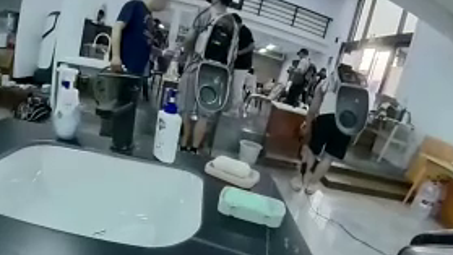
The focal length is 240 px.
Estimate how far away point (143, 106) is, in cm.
309.4
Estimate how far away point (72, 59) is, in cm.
226.1
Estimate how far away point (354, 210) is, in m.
2.488
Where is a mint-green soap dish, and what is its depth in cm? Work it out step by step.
Pixel: (250, 205)
Endpoints: (220, 198), (282, 216)
Span in pixels = √((282 − 220)² + (216 − 198)²) = 65 px
Real span ≈ 11.7 cm
Depth = focal length × real span ÷ span in pixels = 240 × 11.7 ÷ 65 = 43.2 cm
